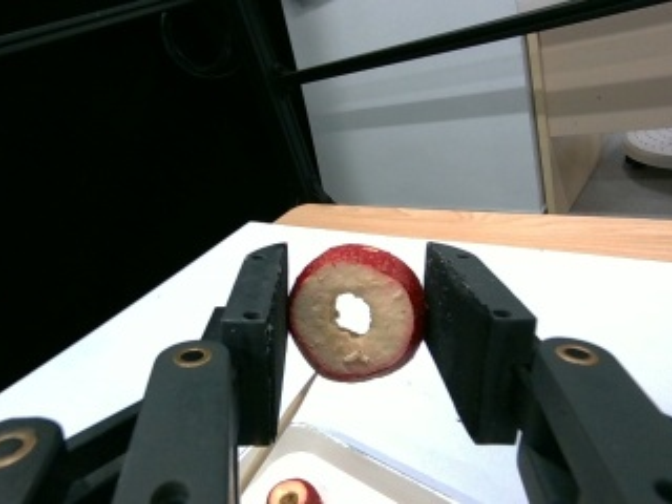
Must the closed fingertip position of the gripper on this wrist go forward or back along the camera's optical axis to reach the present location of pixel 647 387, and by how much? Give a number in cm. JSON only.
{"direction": "forward", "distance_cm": 14.2}

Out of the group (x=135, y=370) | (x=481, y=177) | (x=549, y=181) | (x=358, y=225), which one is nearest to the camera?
(x=135, y=370)

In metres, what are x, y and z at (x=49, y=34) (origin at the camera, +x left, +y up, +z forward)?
(0.702, 0.532, 1.080)

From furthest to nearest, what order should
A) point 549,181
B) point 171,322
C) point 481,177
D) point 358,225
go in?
point 481,177 > point 549,181 > point 358,225 > point 171,322

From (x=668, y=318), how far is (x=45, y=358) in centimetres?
137.0

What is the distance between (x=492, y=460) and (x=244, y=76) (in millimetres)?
1500

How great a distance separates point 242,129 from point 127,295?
66.6 cm

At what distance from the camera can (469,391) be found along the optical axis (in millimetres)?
80

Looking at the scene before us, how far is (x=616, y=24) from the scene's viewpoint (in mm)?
1137

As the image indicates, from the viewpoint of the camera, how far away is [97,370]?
0.439 m

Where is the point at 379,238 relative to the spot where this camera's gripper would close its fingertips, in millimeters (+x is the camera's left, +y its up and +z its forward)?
(-42, 21, 387)

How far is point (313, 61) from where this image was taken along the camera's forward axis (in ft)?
5.382

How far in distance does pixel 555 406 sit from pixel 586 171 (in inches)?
72.26

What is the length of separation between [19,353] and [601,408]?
4.646 feet

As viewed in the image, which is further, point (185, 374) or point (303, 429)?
point (303, 429)

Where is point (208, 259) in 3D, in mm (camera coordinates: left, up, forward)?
(169, -10, 599)

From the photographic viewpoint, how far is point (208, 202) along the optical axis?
1503mm

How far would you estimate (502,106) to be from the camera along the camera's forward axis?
136.9 cm

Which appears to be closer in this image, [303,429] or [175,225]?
[303,429]

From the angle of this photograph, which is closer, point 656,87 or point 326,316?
point 326,316

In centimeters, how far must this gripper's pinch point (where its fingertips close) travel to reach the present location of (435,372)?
21.9

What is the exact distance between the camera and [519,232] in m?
0.461

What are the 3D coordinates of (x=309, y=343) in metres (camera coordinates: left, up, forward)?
(0.005, -0.017, 0.084)

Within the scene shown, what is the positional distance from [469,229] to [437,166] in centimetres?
114.1

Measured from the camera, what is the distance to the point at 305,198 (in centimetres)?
161.2

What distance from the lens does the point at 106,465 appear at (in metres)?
0.061

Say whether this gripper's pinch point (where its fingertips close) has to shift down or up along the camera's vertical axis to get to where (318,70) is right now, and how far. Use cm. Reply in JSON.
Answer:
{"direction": "up", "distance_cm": 54.5}
